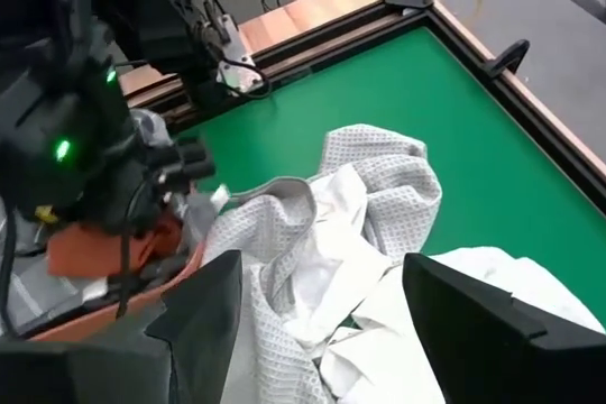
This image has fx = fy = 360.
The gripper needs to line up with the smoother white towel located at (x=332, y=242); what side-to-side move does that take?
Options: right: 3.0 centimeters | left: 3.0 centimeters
right: 3.0 centimeters

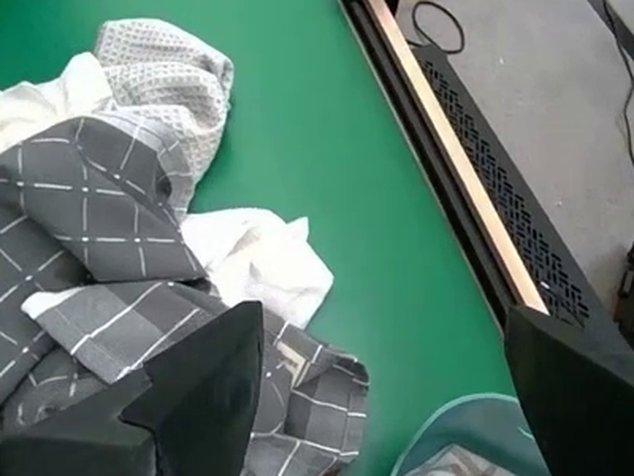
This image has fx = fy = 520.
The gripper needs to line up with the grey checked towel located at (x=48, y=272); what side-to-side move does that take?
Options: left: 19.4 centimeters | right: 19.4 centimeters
left: 19.4 centimeters

